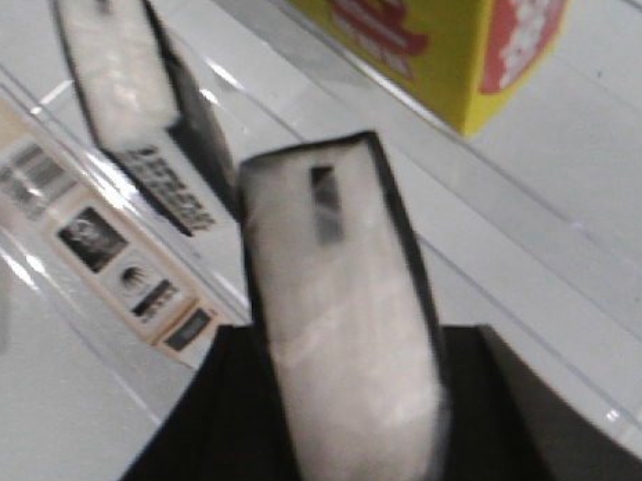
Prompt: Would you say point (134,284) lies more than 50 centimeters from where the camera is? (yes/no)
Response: no

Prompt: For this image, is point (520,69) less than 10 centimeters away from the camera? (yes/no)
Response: no

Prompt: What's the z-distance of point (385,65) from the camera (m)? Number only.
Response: 0.165

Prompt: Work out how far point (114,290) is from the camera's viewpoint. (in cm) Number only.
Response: 22.9

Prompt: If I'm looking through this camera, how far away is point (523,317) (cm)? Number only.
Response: 30.5

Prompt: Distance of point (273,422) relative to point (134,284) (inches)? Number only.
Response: 5.8

